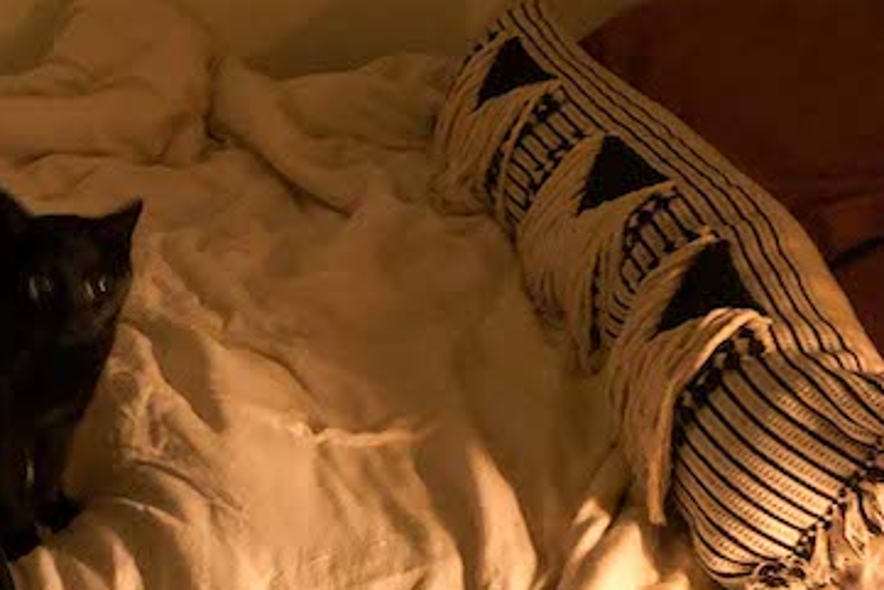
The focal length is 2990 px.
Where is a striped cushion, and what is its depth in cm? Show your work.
Pixel: (689, 314)
Edges: (483, 35), (860, 559)
Apparent size = √((860 − 483)² + (559 − 35)²) = 646 px
Real size ≈ 68.5 cm
Depth = focal length × real size ÷ apparent size = 2990 × 68.5 ÷ 646 = 317.1 cm
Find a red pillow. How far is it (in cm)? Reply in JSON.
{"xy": [870, 86], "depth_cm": 357.8}
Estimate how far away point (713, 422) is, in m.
3.040
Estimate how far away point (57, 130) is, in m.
4.030
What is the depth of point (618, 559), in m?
3.038
